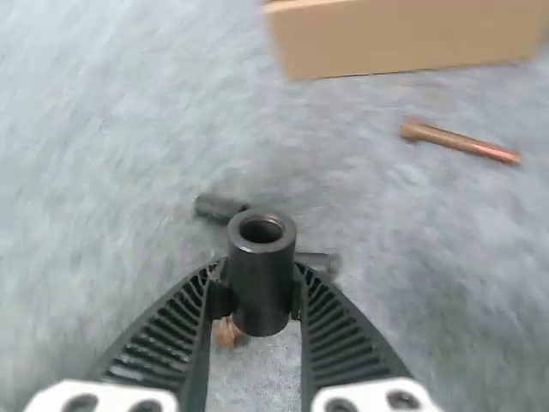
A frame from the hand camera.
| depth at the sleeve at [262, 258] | 4 in. |
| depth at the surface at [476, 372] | 8 in. |
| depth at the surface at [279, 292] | 5 in. |
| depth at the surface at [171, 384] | 3 in. |
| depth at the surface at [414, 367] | 8 in. |
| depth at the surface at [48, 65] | 16 in. |
